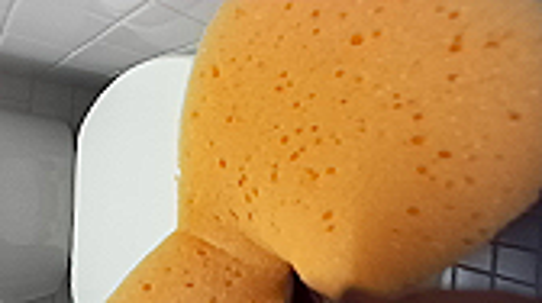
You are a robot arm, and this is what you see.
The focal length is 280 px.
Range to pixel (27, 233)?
479 mm
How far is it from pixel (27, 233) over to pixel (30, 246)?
26 mm
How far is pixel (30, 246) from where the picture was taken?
486 mm
